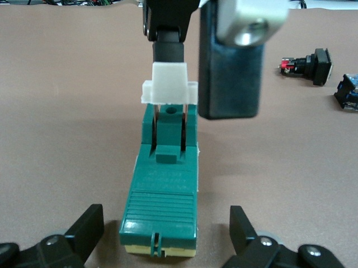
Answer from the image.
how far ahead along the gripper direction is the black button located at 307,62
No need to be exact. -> Approximately 6 inches.
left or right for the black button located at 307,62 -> Hmm, right.
